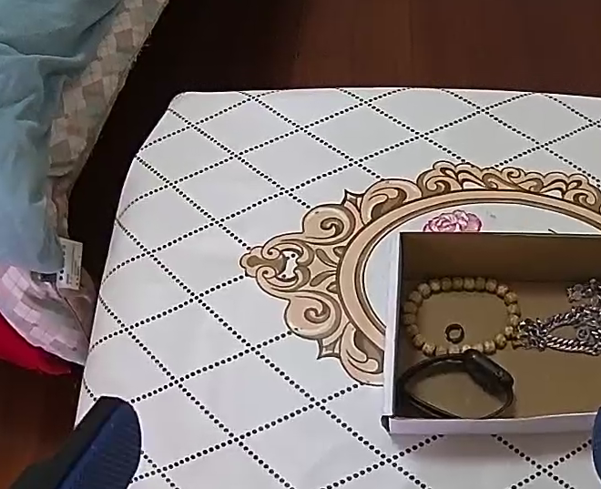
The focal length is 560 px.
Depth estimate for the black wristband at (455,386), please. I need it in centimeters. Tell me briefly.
Around 36.1 centimeters.
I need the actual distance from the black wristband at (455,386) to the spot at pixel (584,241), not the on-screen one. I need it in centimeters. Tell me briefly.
Close to 13.1 centimeters.
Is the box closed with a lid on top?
No, the box is open.
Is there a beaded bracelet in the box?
Yes, there is.
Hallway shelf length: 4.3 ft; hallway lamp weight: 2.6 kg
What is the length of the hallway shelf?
The hallway shelf is 4.3 ft long.
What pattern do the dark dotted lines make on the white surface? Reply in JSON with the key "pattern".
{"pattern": "diamond lattice"}
